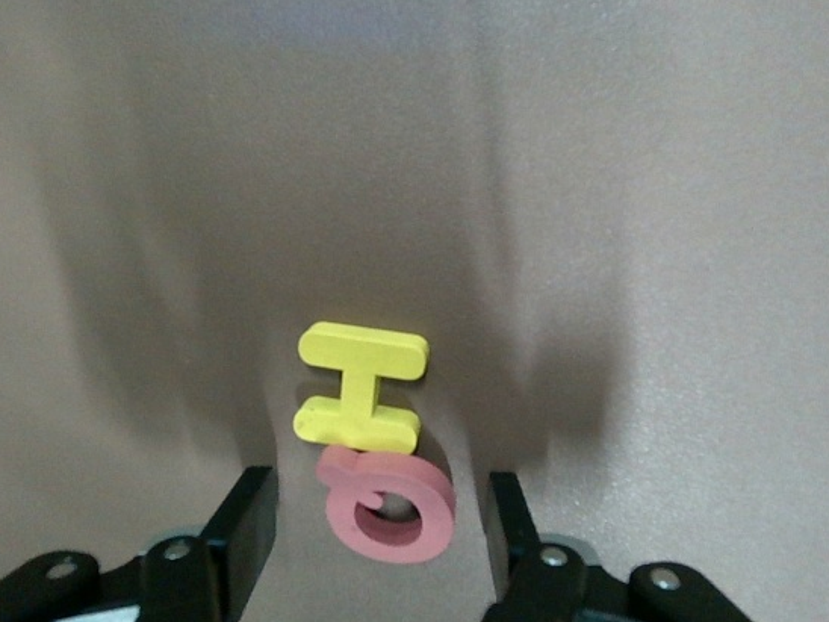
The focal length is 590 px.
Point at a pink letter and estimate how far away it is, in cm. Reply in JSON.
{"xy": [359, 477], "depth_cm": 13.7}
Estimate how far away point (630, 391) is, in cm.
14.2
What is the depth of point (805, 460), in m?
0.14
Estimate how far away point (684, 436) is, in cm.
14.2
